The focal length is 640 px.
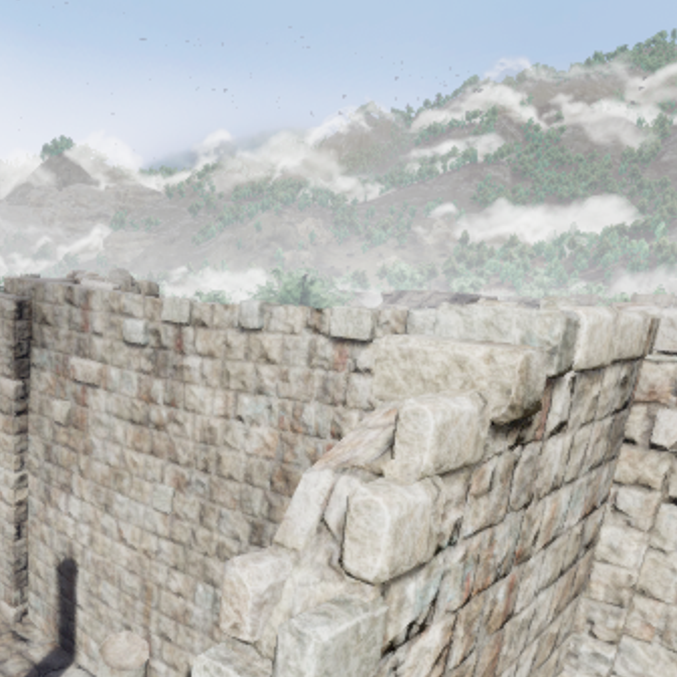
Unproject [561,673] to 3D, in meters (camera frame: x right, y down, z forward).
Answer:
(2.05, 3.15, 6.06)

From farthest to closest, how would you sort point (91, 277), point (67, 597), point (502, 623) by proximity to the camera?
point (91, 277) → point (67, 597) → point (502, 623)

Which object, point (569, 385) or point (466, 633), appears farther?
point (569, 385)

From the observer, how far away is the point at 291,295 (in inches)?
3000

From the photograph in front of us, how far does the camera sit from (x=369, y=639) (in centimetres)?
267

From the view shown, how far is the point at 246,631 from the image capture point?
279cm

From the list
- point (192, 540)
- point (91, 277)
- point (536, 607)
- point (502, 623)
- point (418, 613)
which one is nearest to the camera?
point (418, 613)

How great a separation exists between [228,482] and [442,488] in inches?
246

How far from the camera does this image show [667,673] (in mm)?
5904

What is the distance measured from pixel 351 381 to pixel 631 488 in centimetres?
309

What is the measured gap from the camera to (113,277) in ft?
44.0

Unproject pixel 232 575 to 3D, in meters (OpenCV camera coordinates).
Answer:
(-0.49, 1.10, 2.84)

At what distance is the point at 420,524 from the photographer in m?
2.89

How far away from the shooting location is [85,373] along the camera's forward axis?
10297 millimetres

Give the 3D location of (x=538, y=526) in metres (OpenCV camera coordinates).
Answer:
(1.30, 1.27, 4.43)

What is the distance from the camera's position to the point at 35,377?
1122 centimetres

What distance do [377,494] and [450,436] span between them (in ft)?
1.71

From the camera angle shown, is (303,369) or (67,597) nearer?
(303,369)

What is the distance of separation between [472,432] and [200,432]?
6.47 m

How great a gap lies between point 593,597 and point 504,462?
309 centimetres

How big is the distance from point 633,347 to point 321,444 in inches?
147

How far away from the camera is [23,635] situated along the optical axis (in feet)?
36.5

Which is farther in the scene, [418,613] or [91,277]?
[91,277]
